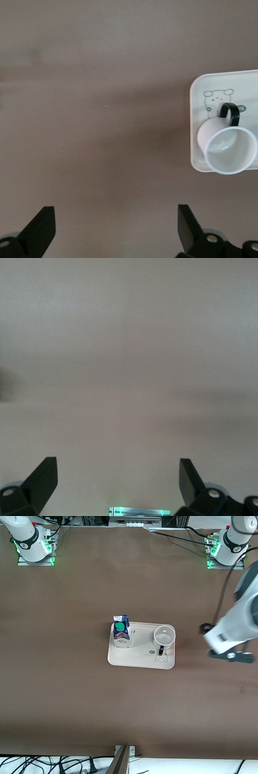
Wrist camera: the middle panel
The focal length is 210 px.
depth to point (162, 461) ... 59.9cm
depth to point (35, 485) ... 11.8cm
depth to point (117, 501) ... 64.0cm
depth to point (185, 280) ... 48.6cm
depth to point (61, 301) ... 51.1cm
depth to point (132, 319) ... 51.3cm
